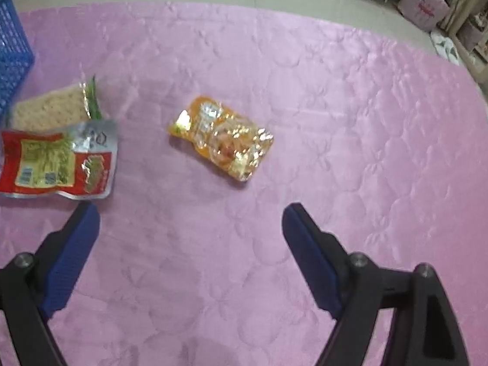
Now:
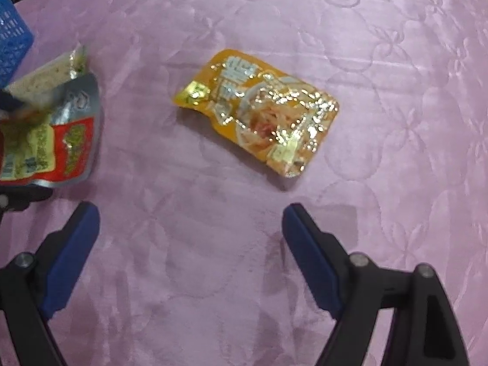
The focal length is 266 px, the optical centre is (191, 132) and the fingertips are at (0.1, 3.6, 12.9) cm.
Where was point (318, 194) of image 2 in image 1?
[259, 191]
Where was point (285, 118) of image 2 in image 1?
[239, 146]
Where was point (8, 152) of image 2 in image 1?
[25, 163]
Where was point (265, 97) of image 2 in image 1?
[227, 132]
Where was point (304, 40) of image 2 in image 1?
[254, 93]
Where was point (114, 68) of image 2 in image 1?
[118, 99]
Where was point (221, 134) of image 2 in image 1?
[200, 154]
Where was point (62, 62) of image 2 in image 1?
[75, 90]
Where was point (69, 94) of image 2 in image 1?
[90, 130]
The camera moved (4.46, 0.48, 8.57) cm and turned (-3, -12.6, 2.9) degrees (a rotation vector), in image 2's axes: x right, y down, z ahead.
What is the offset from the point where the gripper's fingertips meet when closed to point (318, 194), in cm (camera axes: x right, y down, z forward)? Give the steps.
Same point in image 1: (259, 191)
Lens distortion: too large to triangulate
Estimated depth: about 12.4 cm
Right of the camera: about 6.6 cm
Down from the camera: about 3.2 cm
Offset = (right, down, depth) - fingertips = (6.6, 3.2, 12.4) - (0.1, 3.6, 12.9) = (6.5, -0.4, -0.5) cm
Between the fingers? no
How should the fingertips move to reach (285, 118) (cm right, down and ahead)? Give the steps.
Same point in image 1: (239, 146)
Lens distortion: too large to triangulate
Estimated depth: about 14.5 cm
Right of the camera: about 5.4 cm
Down from the camera: about -0.8 cm
Offset = (right, down, depth) - fingertips = (5.4, -0.8, 14.5) - (0.1, 3.6, 12.9) = (5.3, -4.4, 1.6) cm
Between the fingers? no
